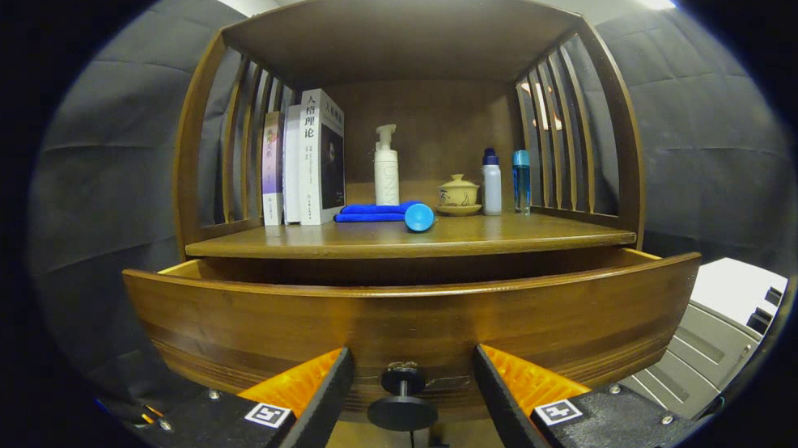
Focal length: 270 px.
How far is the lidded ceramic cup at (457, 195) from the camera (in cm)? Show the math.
Actual span ≈ 7.3 cm
Opposite edges: (438, 195), (478, 195)
Span in pixels = 478 - 438 = 40 px
Depth = focal length · actual span / span in pixels = 270 · 7.3 / 40 = 49.3 cm
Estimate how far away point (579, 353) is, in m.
0.147
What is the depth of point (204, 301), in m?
0.142
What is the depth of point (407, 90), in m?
0.518
